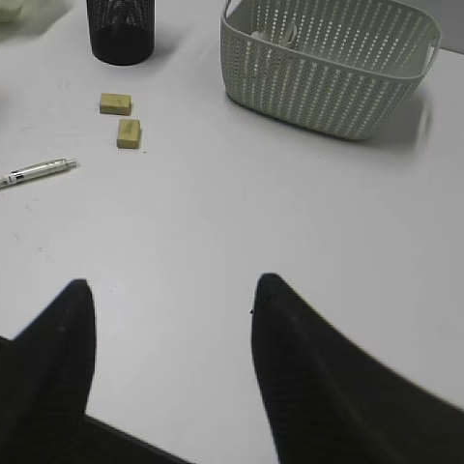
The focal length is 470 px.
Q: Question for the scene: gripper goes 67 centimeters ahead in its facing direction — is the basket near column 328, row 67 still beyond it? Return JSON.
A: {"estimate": false}
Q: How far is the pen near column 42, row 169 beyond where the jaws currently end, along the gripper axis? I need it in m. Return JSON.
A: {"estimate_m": 0.325}
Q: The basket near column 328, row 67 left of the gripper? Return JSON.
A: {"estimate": false}
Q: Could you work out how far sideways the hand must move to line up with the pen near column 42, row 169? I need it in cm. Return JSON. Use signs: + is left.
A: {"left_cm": 11.9}
